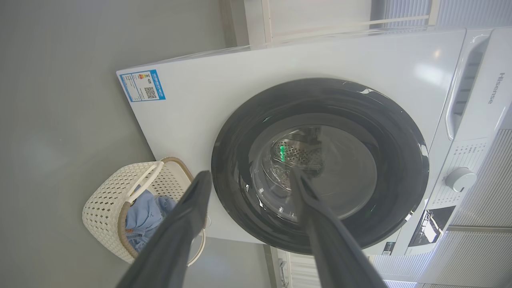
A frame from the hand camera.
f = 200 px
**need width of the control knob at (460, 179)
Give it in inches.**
about 2 inches

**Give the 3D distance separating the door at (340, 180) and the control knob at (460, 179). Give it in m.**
about 0.23 metres

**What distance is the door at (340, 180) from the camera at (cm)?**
about 48 centimetres

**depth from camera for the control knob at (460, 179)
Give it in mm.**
about 381 millimetres

